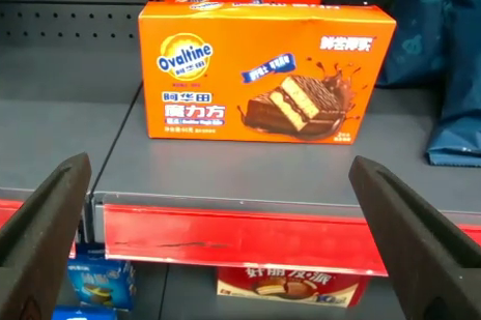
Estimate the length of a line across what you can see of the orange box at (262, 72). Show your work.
Actual size ≈ 18.2 cm
Endpoints: (143, 69), (376, 75)
Size in the image = √((376 − 143)² + (75 − 69)²) = 233 px
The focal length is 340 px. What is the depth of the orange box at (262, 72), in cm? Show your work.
Distance from the camera = focal length × actual size ÷ size in the image = 340 × 18.2 ÷ 233 = 26.6 cm
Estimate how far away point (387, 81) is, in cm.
38.4
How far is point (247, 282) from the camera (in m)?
0.632
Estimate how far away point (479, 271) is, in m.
0.076
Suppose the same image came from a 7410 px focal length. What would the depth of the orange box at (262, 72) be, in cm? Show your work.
Distance from the camera = focal length × actual size ÷ size in the image = 7410 × 18.2 ÷ 233 = 578.8 cm
